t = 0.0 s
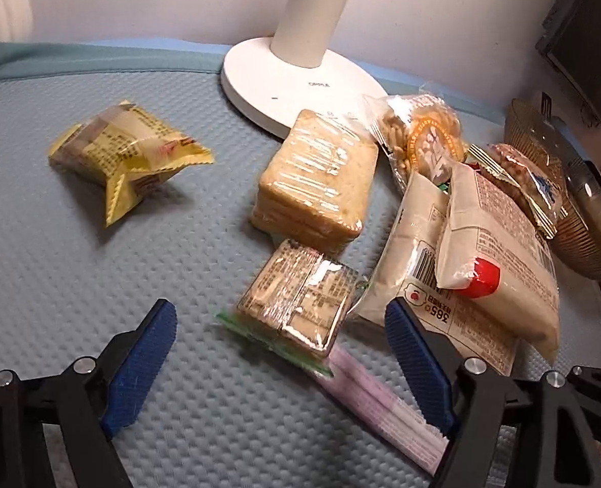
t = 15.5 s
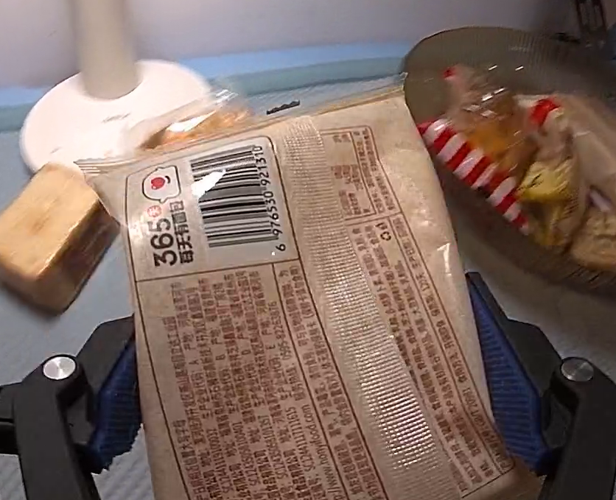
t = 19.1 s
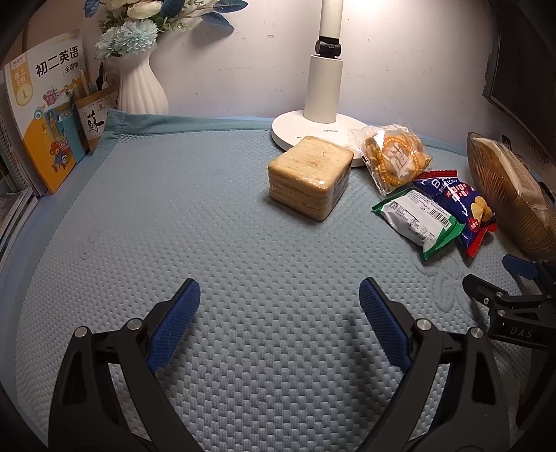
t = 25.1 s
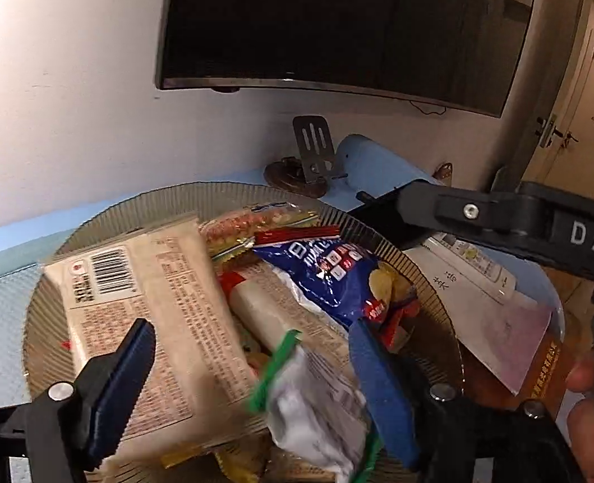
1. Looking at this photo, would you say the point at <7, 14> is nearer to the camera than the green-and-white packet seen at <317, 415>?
Nope
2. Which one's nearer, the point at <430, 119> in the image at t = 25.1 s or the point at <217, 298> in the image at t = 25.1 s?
The point at <217, 298> in the image at t = 25.1 s
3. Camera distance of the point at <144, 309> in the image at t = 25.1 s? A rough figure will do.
About 15 cm
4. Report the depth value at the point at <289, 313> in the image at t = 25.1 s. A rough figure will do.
About 20 cm
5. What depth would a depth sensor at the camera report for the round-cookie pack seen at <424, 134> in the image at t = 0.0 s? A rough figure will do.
About 20 cm
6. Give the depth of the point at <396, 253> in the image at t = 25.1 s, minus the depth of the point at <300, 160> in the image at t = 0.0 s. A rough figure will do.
11 cm
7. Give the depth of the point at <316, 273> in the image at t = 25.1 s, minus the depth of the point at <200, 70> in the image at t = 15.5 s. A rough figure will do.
-18 cm
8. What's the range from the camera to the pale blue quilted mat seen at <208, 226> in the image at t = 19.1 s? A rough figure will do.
About 17 cm
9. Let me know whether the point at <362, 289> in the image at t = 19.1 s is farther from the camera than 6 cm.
Yep
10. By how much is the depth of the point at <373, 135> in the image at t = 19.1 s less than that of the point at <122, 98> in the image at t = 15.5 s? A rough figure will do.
13 cm
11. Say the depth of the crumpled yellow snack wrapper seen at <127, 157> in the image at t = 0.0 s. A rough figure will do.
About 12 cm
